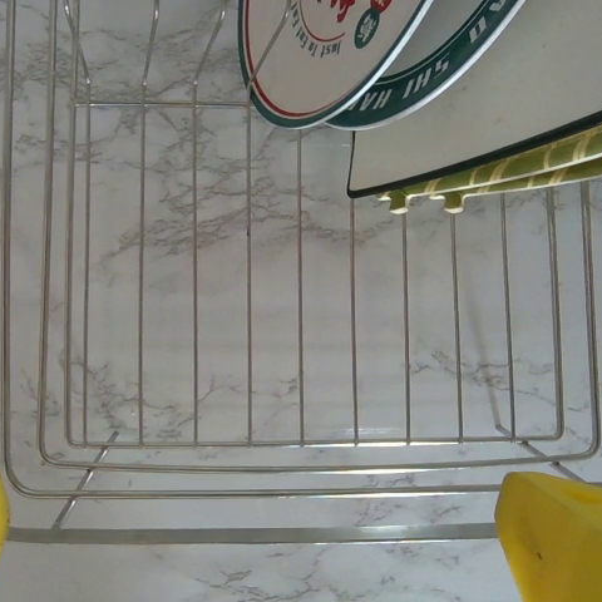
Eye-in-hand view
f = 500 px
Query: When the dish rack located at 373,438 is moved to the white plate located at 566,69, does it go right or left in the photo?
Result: Right
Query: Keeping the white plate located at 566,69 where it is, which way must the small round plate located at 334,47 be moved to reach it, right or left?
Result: Right
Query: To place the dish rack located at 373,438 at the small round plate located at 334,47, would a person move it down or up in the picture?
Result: Up
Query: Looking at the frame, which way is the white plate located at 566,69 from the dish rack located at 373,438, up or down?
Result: Up
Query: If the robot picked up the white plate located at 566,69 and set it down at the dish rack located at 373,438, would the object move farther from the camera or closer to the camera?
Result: Farther
